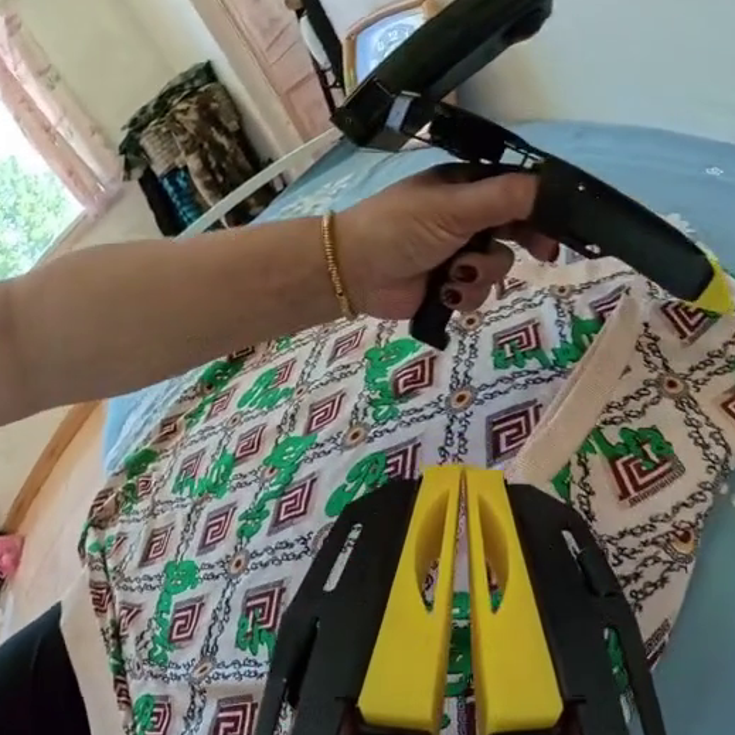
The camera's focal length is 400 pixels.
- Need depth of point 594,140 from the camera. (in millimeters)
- 570 mm
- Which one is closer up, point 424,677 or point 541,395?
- point 424,677
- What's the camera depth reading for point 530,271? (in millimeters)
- 384 mm
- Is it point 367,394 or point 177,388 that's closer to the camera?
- point 367,394
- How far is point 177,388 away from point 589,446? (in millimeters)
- 595 mm
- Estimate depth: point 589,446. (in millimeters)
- 219 mm
